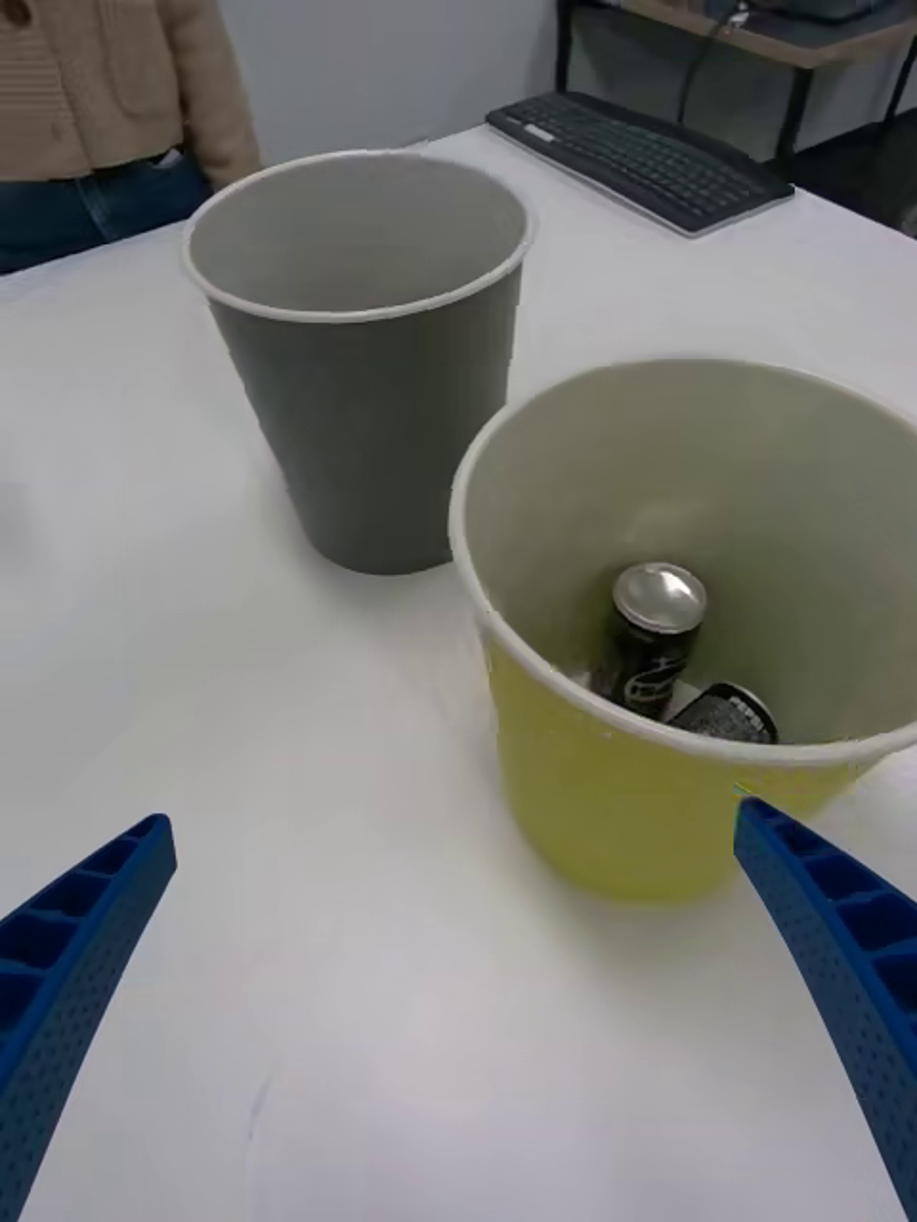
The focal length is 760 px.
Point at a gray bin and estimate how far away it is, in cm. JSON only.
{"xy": [373, 382], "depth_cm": 41.1}
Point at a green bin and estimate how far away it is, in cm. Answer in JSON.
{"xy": [633, 820], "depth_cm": 29.9}
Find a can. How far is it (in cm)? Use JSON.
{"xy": [723, 715], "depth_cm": 42.4}
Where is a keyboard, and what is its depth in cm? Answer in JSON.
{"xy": [640, 159], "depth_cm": 93.9}
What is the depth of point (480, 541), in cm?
32.0
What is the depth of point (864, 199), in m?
2.363
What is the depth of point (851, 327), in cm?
73.1
